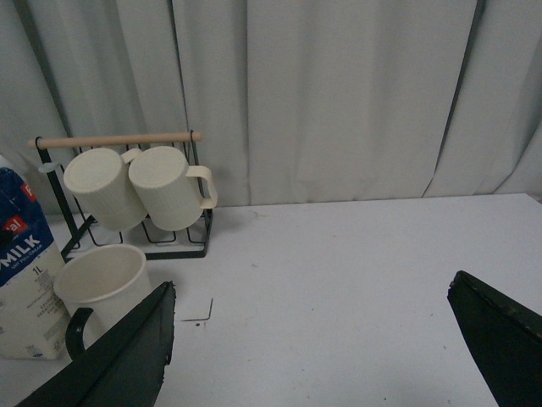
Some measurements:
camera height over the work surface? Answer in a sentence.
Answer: It's 0.334 metres up.
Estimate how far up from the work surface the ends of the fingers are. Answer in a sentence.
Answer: I'd estimate 0.264 metres.
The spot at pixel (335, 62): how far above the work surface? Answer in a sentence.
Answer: It's 0.264 metres up.
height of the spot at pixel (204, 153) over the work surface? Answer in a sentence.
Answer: Its height is 0.125 metres.
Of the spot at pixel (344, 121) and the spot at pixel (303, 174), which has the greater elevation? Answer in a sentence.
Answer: It's the spot at pixel (344, 121).
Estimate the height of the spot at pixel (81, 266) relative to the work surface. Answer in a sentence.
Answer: Its height is 0.084 metres.
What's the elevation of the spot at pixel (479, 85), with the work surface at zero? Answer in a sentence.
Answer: Its height is 0.226 metres.
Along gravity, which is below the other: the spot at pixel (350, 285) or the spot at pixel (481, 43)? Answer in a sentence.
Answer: The spot at pixel (350, 285) is lower.
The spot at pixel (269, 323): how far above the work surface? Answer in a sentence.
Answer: Its height is 0.000 metres.
